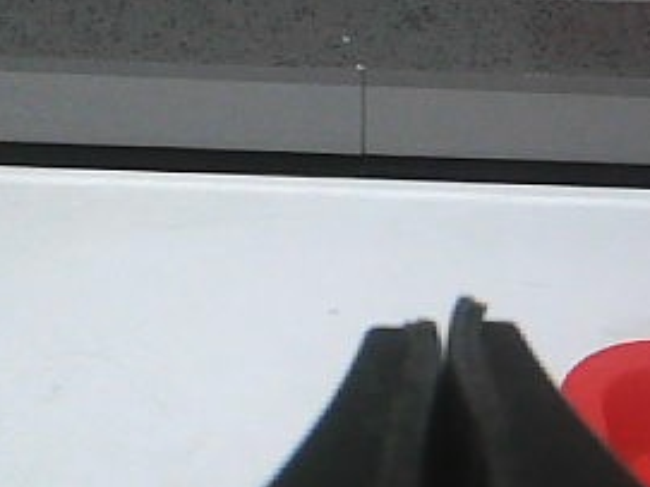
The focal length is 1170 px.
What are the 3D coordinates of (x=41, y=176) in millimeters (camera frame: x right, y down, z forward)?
(-134, -33, 578)

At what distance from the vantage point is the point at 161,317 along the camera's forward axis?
47.2 centimetres

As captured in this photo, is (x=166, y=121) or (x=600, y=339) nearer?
(x=600, y=339)

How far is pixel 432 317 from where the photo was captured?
46.2 cm

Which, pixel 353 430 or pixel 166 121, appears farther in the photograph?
pixel 166 121

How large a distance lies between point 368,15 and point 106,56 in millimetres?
124

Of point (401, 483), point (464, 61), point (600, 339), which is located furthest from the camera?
point (464, 61)

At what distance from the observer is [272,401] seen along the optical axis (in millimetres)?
424

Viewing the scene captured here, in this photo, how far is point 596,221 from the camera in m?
0.53

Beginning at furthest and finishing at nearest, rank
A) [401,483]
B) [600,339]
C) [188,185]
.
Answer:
[188,185], [600,339], [401,483]

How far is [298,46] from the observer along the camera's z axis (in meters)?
0.54

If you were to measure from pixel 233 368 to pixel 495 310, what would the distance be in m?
0.11

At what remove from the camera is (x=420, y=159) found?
57.6 centimetres

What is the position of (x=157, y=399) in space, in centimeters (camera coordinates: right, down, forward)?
(-5.8, 5.4, 42.7)

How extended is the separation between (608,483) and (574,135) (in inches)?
19.06

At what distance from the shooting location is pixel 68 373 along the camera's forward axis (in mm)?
443

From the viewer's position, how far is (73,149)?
23.38 inches

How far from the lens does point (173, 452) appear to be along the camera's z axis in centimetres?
40.3

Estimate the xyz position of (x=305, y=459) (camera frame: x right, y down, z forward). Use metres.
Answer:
(-0.001, 0.017, 0.094)

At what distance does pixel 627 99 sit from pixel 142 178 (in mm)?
234

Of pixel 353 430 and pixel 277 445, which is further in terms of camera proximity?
pixel 277 445

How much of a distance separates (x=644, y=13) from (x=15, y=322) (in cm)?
29.3

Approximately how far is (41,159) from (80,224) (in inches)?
2.74
